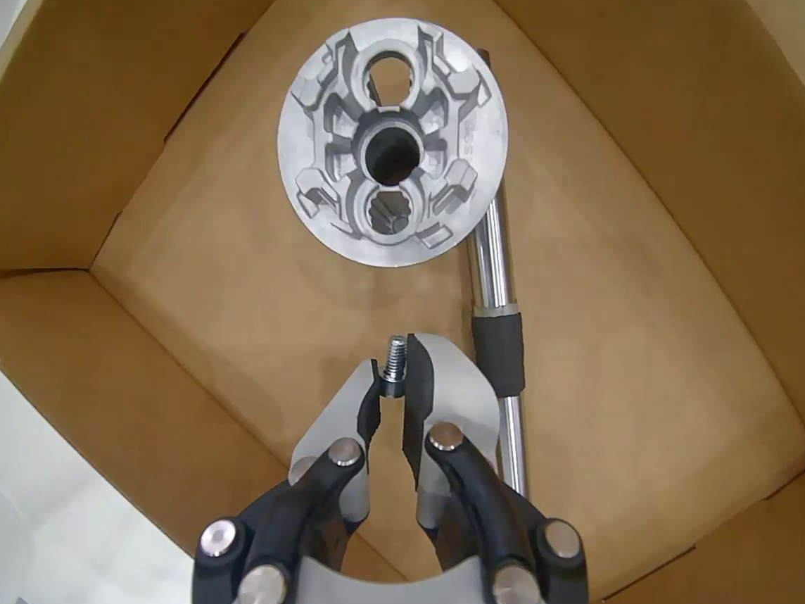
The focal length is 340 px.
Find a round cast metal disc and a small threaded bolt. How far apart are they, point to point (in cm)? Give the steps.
Round cast metal disc: at (394, 158), depth ≈ 9.1 cm
Small threaded bolt: at (391, 369), depth ≈ 12.0 cm
Difference in the image plane ≈ 6.0 cm
Depth difference = 12.0 − 9.1 = 2.9 cm
Distance = √(difference in the image plane² + depth difference²) = √(6.0² + 2.9²) = 6.7 cm
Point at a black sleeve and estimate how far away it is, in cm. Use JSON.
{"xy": [499, 332], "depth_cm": 13.1}
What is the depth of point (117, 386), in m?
0.135
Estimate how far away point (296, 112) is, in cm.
8.2
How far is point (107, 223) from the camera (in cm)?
14.7
